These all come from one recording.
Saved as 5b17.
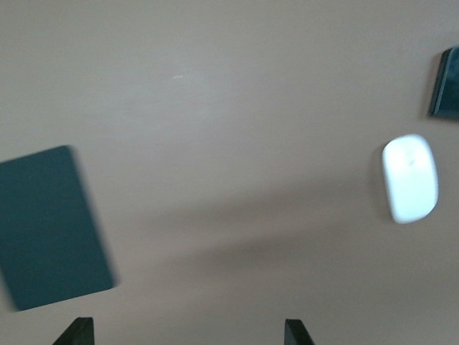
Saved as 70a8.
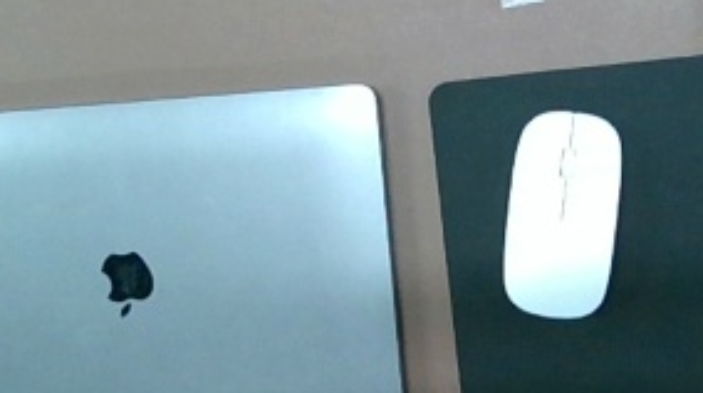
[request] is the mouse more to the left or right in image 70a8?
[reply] right
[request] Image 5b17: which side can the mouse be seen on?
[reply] right
